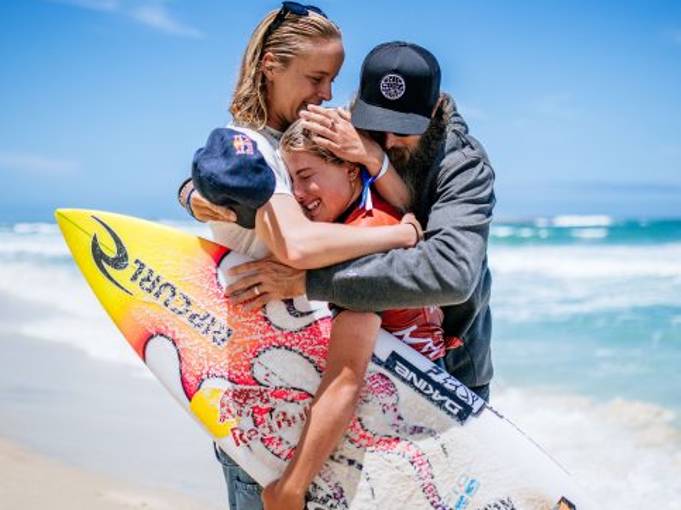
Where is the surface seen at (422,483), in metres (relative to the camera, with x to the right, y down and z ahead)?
(0.24, 0.68, 1.97)

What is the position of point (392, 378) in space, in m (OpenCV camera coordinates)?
(0.15, 0.35, 1.92)

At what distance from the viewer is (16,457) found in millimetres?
4181

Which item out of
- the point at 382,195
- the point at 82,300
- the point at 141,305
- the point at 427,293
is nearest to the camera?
the point at 427,293

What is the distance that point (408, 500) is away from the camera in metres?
1.96

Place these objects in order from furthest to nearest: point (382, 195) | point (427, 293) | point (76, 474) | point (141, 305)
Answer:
point (76, 474), point (141, 305), point (382, 195), point (427, 293)

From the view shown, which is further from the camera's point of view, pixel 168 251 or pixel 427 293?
pixel 168 251

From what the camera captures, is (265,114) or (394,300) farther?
(265,114)

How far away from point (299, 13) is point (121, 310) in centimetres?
113

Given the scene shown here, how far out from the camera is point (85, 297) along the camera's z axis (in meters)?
11.0

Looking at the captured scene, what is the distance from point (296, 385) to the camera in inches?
77.0

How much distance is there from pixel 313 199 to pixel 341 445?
2.32 feet

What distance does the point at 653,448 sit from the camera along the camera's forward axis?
4793 millimetres

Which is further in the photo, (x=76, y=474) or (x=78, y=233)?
(x=76, y=474)

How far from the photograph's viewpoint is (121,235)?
2373 millimetres

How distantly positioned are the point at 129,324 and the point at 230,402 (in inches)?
19.4

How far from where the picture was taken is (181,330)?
215cm

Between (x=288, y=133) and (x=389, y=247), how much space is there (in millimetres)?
456

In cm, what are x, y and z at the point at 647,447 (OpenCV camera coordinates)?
(225, 141, 483)

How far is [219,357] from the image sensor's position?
2.06m

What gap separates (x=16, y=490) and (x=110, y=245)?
78.9 inches

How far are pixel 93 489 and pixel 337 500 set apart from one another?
97.9 inches

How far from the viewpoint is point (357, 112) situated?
1.80 metres
